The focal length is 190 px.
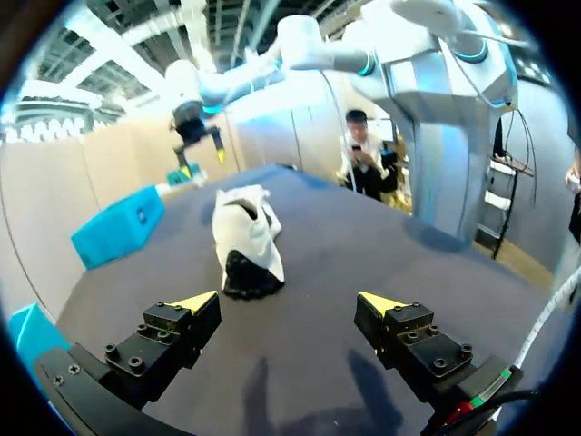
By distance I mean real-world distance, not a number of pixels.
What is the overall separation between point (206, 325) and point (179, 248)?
394 mm

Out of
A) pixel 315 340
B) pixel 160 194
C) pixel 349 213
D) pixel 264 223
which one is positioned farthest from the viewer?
pixel 160 194

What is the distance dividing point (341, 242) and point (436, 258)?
0.166 meters

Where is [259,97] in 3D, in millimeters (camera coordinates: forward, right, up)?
(1723, -319, 1330)

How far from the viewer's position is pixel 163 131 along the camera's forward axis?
1964mm

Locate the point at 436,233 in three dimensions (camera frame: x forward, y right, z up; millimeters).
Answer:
(277, 270, -21)

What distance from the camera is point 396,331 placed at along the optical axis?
0.199 ft

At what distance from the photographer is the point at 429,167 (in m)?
0.485

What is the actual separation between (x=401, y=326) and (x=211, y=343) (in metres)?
0.211

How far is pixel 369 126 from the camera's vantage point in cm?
220.4

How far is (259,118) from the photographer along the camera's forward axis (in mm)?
2069

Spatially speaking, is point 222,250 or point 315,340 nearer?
point 315,340

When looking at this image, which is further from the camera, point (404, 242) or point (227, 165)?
point (227, 165)

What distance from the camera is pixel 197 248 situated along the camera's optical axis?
0.396m

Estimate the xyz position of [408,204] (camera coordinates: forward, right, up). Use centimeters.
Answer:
(153.2, 110.1, 16.2)

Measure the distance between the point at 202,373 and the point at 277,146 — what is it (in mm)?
2355

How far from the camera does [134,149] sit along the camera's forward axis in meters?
1.943

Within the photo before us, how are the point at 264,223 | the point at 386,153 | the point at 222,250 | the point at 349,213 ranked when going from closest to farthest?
1. the point at 222,250
2. the point at 264,223
3. the point at 349,213
4. the point at 386,153

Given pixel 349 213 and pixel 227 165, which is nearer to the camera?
pixel 349 213

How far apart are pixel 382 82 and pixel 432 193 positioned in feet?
1.338

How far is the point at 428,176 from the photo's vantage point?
501 mm

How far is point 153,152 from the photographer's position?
6.738ft

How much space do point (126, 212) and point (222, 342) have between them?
0.483m
